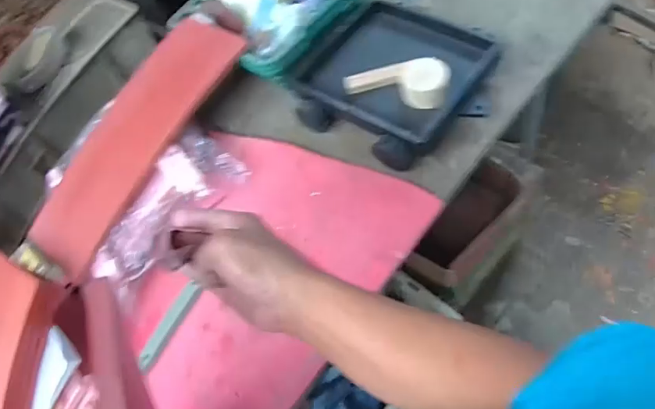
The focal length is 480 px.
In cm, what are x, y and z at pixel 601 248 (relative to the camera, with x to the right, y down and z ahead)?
(74.1, 9.9, 115.4)

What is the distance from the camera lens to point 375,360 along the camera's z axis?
0.273 meters

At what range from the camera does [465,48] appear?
0.629 meters

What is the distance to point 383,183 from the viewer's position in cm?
62.1

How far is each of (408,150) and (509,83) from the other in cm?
19.7

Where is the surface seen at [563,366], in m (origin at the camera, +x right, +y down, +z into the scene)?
(0.117, 0.079, 0.208)

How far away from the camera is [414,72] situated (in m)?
0.627

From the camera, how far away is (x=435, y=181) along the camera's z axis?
0.614 metres

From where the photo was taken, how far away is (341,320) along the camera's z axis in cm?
28.4

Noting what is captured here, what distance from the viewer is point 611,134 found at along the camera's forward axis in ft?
4.264

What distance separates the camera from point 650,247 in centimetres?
112.0

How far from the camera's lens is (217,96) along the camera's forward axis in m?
0.871

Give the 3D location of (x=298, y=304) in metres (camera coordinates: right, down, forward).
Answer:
(-0.019, 0.061, 0.296)
